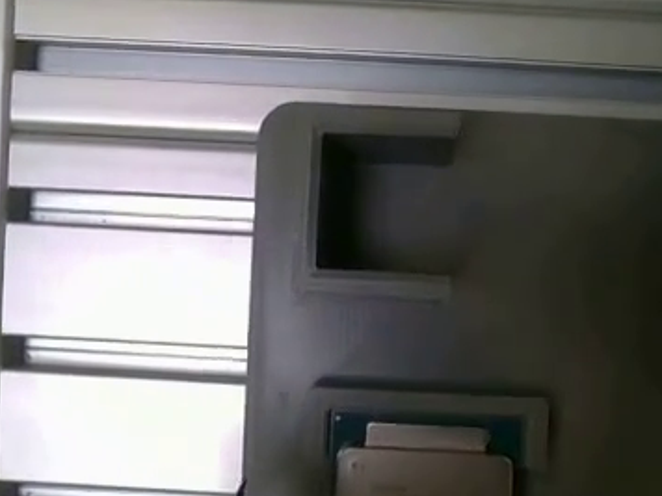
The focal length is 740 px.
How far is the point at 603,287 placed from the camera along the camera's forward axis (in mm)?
184

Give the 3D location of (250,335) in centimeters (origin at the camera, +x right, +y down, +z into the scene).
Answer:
(-2.1, 2.3, 18.9)

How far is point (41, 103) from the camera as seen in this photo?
0.662ft

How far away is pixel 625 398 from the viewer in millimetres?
183

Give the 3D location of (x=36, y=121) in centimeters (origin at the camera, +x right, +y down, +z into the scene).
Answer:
(-7.8, -3.3, 20.2)

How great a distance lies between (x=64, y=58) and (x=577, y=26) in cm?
13.7

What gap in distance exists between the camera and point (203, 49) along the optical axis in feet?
0.657

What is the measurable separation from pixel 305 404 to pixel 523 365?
0.056 metres

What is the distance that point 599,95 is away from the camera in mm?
193

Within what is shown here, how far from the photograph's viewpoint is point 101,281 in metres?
0.199

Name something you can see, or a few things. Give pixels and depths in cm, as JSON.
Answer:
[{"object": "grey fixture", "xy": [646, 309], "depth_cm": 18.3}]

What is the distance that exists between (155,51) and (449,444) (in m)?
0.128

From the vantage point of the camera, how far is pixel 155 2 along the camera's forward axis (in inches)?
7.91

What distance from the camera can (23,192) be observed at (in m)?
0.203

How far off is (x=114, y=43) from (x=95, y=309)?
2.79 inches
